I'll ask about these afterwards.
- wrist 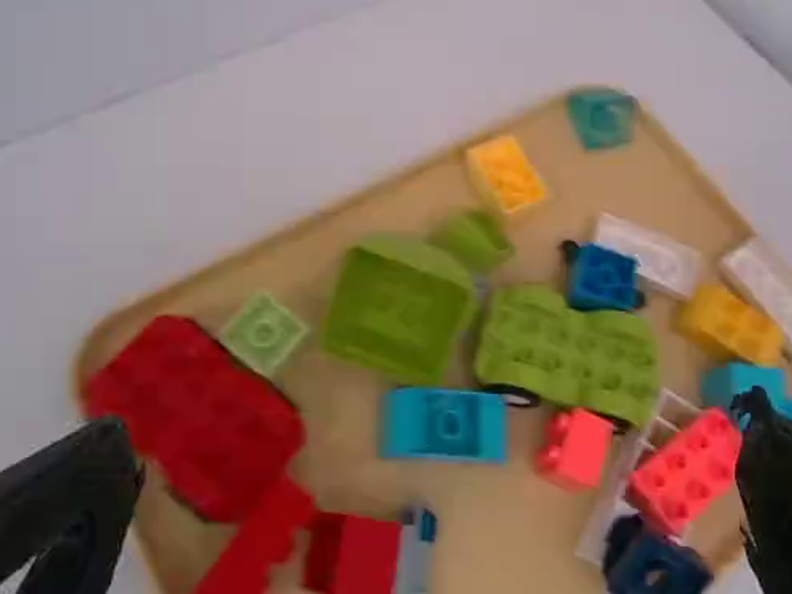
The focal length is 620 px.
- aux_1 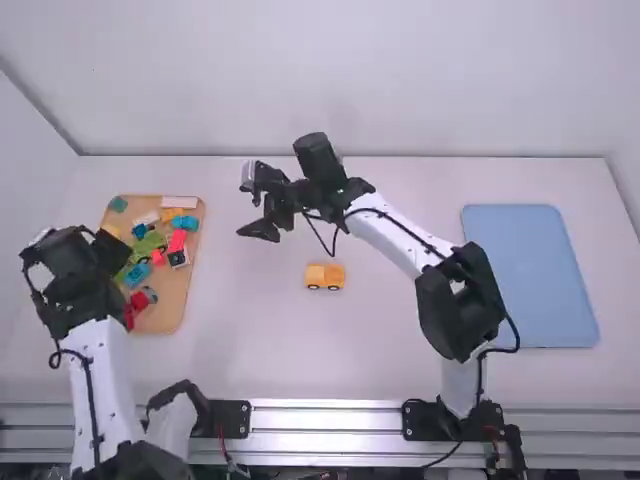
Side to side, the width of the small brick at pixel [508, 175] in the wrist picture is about 3.7 centimetres.
